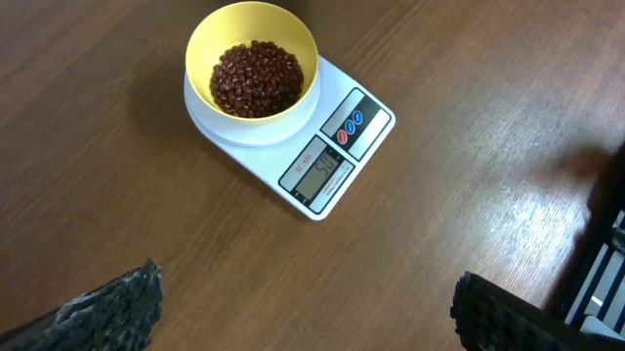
Going 39cm along the direction the fingers point: short of the white scale near (307, 152) still? Return JSON.
Answer: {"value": false}
Going 58cm along the direction the fingers point: short of the yellow bowl near (244, 22) still? Return JSON.
Answer: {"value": false}
Do I correct left or right to get aligned with the yellow bowl near (244, 22)? Return JSON.
Answer: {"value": "left"}
What's the lateral misalignment of the white scale near (307, 152) relative to the jaws, in centimeters? Return JSON. Positive means left.
Answer: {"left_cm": 0.6}
Determine the vertical component, in the gripper camera image, of the yellow bowl near (244, 22)'s offset from the gripper's pointing line. I need it in centimeters. Return JSON. Use signs: + is up.
Answer: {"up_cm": 7.1}
